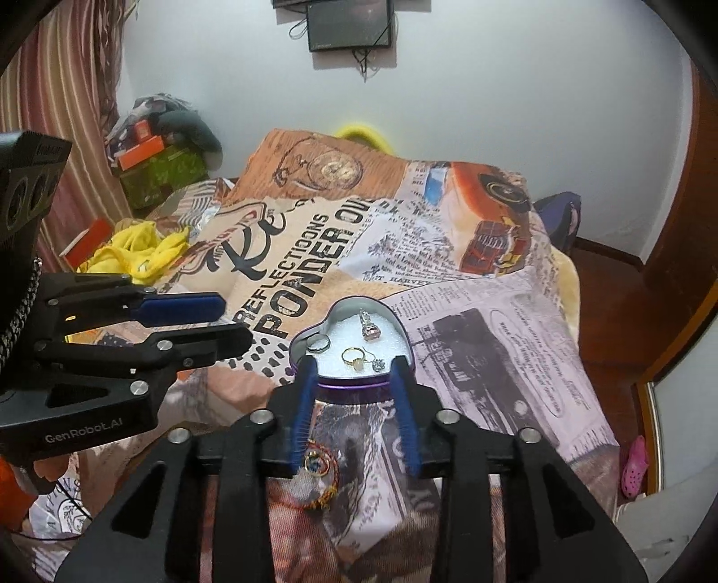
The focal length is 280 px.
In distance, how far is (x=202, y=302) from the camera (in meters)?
0.143

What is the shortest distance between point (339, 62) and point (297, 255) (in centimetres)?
127.7

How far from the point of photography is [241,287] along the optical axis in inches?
12.65

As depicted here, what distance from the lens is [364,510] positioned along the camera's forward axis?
0.480ft

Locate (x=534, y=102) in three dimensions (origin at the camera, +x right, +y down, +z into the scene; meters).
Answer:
(0.902, -0.948, 0.868)

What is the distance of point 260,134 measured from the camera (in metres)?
1.378

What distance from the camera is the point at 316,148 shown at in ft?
2.071

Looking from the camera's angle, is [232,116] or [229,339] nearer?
[229,339]

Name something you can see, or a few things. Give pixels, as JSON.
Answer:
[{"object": "red beaded bracelet", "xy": [320, 467]}]

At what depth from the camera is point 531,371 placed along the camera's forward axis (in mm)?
213

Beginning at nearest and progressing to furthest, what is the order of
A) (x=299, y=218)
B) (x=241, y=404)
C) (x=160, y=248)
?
(x=241, y=404), (x=299, y=218), (x=160, y=248)

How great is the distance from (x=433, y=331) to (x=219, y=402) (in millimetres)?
210

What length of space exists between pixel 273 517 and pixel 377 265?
29.1 centimetres

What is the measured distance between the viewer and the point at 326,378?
19.5 centimetres

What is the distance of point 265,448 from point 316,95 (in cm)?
155.3

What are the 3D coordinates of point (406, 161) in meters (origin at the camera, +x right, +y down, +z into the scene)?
(0.176, -0.418, 0.775)

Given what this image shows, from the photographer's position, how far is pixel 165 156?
119.0cm

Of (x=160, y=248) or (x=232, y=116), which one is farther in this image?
(x=232, y=116)
